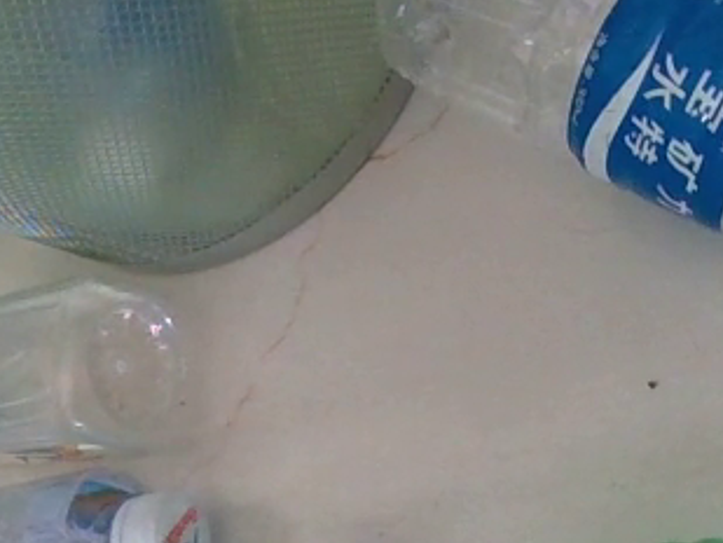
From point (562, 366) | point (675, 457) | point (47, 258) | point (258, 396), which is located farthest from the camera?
point (47, 258)

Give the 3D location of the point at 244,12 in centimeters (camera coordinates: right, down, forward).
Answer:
(-3.2, -6.9, 24.8)

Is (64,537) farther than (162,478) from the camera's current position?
No

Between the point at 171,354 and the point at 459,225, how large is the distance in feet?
0.35

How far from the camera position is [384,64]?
0.31 meters

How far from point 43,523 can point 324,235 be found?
137mm

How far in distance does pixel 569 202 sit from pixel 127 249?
0.15m

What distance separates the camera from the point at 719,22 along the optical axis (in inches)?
8.76

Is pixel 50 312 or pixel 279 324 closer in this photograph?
pixel 50 312

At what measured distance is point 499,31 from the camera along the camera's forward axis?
10.19 inches

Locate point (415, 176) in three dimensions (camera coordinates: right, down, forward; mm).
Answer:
(18, -32, 320)

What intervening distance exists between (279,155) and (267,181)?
0.035 feet

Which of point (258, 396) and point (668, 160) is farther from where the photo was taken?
point (258, 396)

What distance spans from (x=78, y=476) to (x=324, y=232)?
0.394 feet

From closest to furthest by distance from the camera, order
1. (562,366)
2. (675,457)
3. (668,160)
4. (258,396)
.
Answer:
(668,160), (675,457), (562,366), (258,396)

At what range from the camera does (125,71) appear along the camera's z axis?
232 mm

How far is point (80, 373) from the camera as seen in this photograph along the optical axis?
290 millimetres

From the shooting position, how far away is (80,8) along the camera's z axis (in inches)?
8.25

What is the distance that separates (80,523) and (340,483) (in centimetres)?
8.5

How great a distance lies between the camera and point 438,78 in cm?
28.1

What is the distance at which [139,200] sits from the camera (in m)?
0.28

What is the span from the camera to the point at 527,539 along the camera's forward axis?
0.27m

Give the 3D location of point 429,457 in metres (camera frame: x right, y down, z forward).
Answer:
(0.021, 0.058, 0.289)
